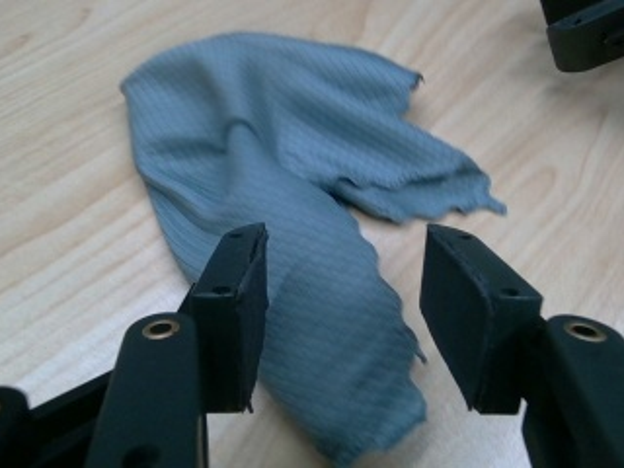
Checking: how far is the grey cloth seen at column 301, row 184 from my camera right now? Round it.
About 14 cm from the camera.
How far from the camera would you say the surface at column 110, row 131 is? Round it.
Its depth is about 17 cm.
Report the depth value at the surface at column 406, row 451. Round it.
I'd estimate 10 cm.
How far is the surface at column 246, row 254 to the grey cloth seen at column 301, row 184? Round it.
Close to 6 cm.
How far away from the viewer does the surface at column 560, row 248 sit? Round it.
Looks like 15 cm.
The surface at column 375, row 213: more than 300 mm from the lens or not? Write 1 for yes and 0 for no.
0
